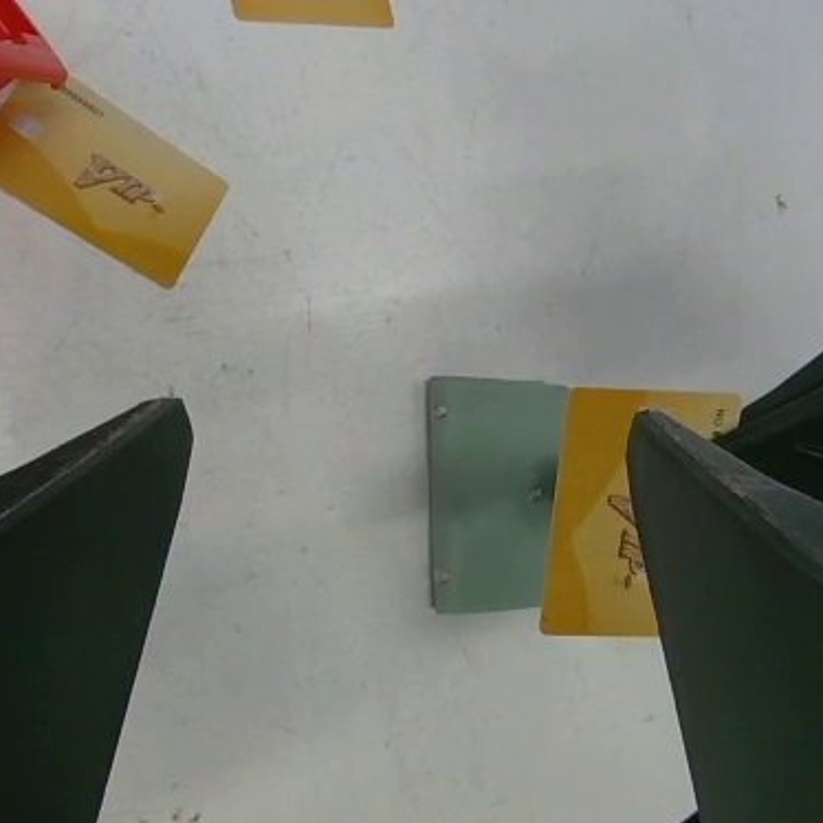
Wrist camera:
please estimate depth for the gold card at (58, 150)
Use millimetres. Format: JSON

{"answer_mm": 321}

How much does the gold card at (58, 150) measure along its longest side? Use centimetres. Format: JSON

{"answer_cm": 8.4}

